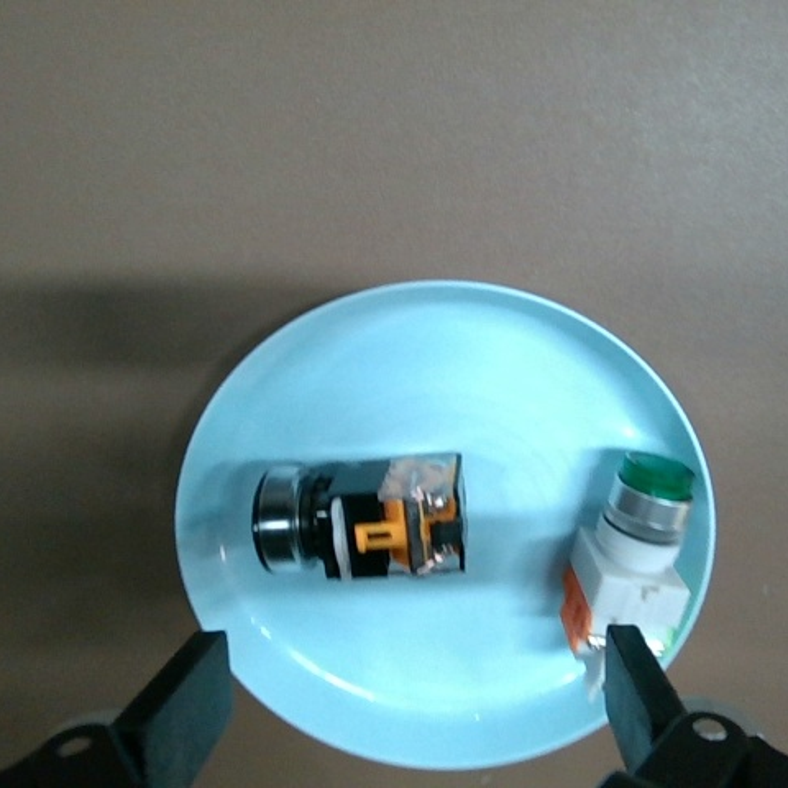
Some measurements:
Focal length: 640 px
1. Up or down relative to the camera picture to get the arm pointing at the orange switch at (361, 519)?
The gripper should go up.
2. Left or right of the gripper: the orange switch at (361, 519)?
From what I can see, left.
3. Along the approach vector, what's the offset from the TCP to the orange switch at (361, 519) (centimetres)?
That'd be 3.6 centimetres.
